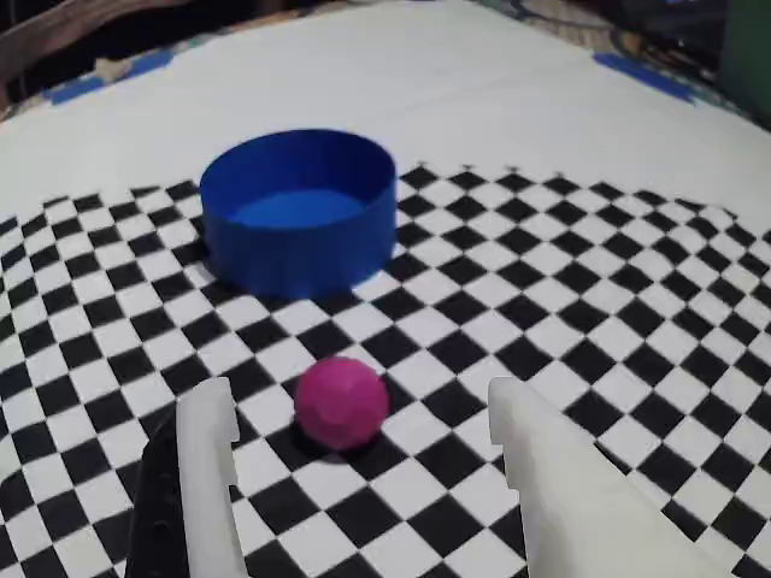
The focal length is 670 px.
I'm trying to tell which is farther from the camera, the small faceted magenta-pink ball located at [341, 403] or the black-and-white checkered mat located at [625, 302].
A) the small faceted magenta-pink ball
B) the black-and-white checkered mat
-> B
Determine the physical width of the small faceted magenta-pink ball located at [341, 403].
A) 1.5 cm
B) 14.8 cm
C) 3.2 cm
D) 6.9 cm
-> C
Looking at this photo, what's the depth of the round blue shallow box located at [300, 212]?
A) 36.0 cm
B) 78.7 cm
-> A
